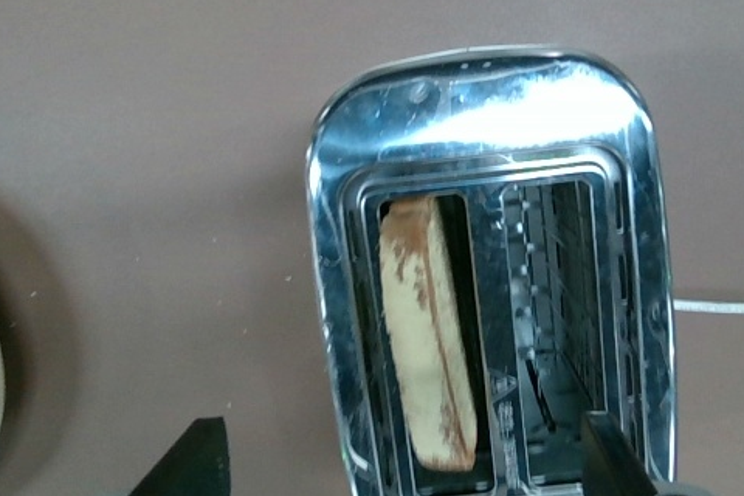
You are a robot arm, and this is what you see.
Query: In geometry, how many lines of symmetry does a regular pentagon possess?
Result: A regular pentagon possesses five lines of symmetry.
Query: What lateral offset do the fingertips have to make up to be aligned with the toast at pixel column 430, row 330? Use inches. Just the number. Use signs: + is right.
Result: +0.2
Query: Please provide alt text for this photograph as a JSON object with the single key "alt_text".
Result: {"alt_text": "Overhead view of a shiny metal two-slot toaster with a slice of bread in its left slot, with dark gripper fingers visible at the bottom edge."}
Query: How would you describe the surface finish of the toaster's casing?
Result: The casing has a shiny, reflective metallic finish with visible smudges and bright highlights.
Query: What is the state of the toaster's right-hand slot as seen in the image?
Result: Empty of bread
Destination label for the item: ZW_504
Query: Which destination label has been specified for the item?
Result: The label is ZW_504.
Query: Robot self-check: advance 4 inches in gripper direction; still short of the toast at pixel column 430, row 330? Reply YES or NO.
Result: NO
